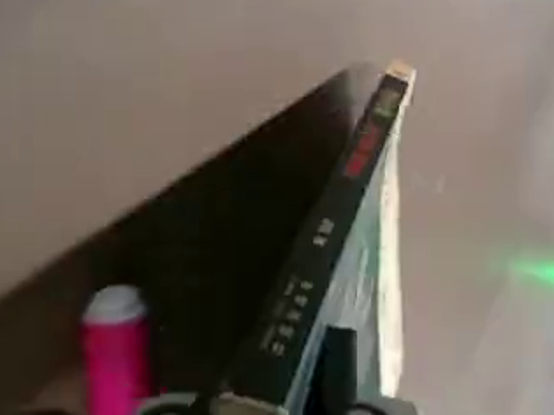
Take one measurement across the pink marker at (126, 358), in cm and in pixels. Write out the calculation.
True size: about 1.6 cm
Endpoints: (86, 362), (149, 357)
Size in pixels = sqrt((149 - 86)^2 + (362 - 357)^2) = 63 px
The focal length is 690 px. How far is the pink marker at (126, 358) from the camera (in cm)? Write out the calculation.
Depth = focal length * true size / size in pixels = 690 * 1.6 / 63 = 17.5 cm
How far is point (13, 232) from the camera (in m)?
0.156
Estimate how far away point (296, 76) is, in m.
0.260
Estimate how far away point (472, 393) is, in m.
0.569
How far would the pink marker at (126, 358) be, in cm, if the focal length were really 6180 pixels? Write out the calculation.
Depth = focal length * true size / size in pixels = 6180 * 1.6 / 63 = 157.0 cm
